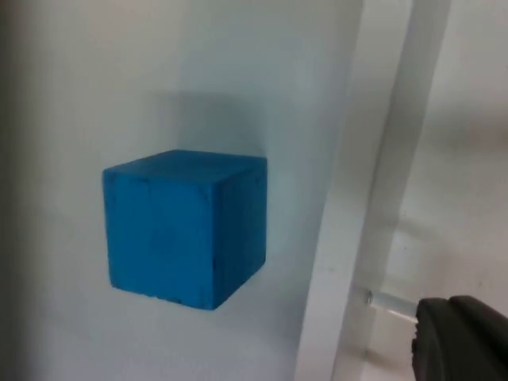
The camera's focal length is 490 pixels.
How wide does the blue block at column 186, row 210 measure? 7.0 cm
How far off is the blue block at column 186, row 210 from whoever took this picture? 17.9 cm
